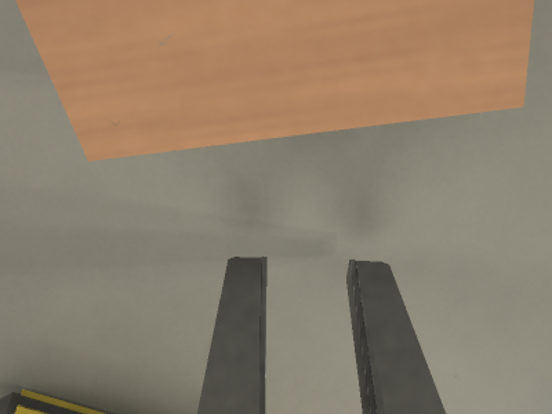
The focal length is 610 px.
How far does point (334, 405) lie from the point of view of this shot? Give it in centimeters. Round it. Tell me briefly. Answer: From where the picture was taken, point (334, 405) is about 16 centimeters away.
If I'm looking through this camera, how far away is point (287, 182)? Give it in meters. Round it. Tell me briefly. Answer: Point (287, 182) appears at a camera distance of 0.11 meters.
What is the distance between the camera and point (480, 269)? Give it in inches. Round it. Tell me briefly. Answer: In camera coordinates, point (480, 269) has a depth of 5 inches.
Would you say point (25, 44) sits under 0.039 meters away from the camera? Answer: No
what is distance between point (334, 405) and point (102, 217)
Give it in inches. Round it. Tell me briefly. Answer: Measured in 3D, the distance from point (334, 405) to point (102, 217) is 3 inches.
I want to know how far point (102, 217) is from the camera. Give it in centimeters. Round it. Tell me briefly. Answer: Measured from the camera, point (102, 217) is 11 centimeters away.
